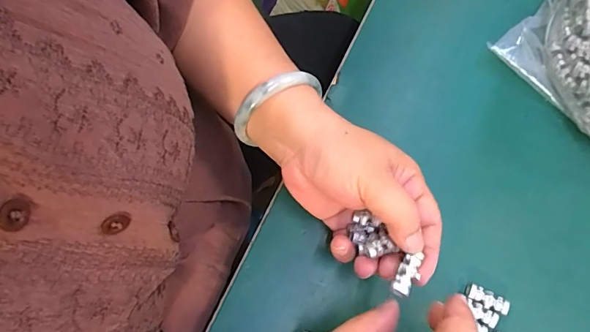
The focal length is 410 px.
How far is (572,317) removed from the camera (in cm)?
29.9

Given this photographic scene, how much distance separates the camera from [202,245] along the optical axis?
0.295 meters

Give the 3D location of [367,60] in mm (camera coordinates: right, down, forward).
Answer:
(61, -89, 349)

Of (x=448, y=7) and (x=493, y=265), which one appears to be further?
(x=448, y=7)

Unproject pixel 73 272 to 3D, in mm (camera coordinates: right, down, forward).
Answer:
(-100, 48, 188)

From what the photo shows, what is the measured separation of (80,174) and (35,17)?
0.064 meters

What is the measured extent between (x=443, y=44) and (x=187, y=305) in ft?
0.964

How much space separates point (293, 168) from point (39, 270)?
0.480 feet

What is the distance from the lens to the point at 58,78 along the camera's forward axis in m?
0.166

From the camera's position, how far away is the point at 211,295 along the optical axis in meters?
0.315

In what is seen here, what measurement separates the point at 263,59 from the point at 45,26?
140 mm

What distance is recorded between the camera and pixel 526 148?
1.088ft

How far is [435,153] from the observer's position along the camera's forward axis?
0.331 metres

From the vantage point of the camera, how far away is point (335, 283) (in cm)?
30.4

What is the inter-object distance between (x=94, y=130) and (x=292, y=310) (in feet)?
0.616

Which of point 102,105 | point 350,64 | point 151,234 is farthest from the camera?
point 350,64

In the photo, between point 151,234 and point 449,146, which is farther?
point 449,146

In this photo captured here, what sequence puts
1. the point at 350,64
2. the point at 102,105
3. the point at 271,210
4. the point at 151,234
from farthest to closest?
the point at 350,64
the point at 271,210
the point at 151,234
the point at 102,105

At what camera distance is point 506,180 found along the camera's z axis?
12.79 inches

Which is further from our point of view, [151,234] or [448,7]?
[448,7]

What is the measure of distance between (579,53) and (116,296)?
0.356 meters

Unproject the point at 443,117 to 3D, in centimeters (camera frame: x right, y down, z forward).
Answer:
(12.2, -4.0, 33.8)

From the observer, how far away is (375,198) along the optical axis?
0.791 feet
